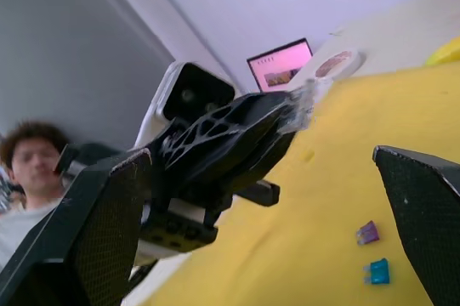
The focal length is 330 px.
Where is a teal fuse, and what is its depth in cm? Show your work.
Location: (377, 272)
Endpoints: (365, 271), (389, 271)
Apparent span = 389 − 365 = 24 px
True span ≈ 1.8 cm
Depth = focal length × true span / apparent span = 330 × 1.8 / 24 = 24.8 cm
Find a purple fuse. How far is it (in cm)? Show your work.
Location: (367, 234)
Endpoints: (356, 236), (376, 230)
Apparent span = √((376 − 356)² + (236 − 230)²) = 21 px
True span ≈ 1.7 cm
Depth = focal length × true span / apparent span = 330 × 1.7 / 21 = 26.7 cm
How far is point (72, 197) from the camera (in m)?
0.067
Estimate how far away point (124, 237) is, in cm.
8.0
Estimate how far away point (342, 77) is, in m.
0.603
